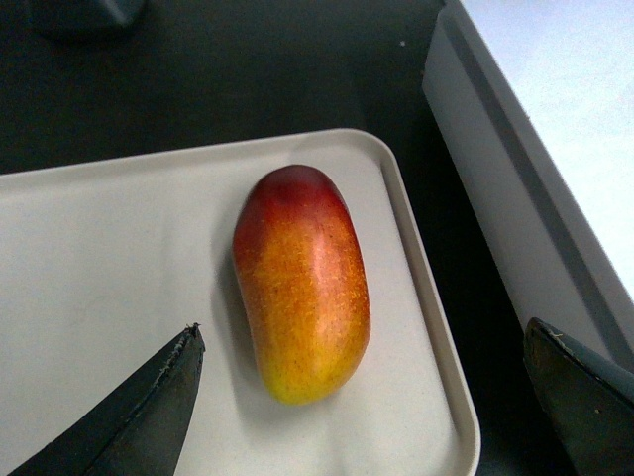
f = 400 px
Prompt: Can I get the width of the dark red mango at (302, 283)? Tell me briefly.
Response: Around 5.5 cm, I'd say.

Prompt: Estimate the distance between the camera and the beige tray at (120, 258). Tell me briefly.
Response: The depth is 23.3 cm.

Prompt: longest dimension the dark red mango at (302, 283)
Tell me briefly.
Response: 10.7 cm.

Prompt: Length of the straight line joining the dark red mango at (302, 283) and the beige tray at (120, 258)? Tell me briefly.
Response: It comes to 13.0 cm.

